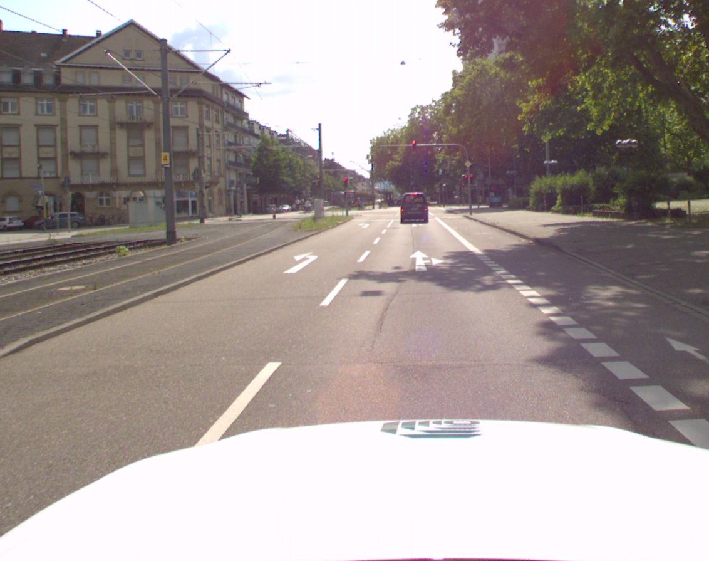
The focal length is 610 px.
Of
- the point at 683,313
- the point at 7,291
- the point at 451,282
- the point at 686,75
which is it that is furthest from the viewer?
the point at 686,75

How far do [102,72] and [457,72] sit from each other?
42053mm

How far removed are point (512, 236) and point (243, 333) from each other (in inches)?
690

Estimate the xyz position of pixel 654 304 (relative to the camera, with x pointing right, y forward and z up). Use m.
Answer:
(4.02, 7.81, -0.32)

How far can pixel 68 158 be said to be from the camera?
7314cm

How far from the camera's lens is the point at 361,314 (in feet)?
26.4

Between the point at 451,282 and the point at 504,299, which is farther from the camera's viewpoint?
the point at 451,282

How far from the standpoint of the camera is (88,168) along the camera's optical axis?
74090 mm

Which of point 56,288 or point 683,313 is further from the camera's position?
point 56,288

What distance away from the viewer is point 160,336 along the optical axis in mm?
7220

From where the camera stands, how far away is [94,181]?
74.2 metres

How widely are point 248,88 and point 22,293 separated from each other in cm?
1341

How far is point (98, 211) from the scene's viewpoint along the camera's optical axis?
74.8 meters

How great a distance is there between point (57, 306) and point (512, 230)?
729 inches

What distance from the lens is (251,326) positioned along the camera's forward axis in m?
7.55

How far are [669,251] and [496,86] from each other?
48600 millimetres

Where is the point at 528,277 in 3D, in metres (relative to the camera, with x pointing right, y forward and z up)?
(3.23, 10.92, 0.05)

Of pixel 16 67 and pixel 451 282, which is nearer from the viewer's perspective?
pixel 451 282

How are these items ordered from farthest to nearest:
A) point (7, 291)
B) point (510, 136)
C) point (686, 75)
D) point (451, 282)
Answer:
point (510, 136)
point (686, 75)
point (7, 291)
point (451, 282)

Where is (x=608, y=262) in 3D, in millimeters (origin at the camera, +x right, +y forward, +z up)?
(5509, 12626, 383)

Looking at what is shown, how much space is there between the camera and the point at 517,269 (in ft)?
40.5

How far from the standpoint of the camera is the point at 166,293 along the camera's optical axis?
10.6 m

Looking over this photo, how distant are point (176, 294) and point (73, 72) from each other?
7278 cm
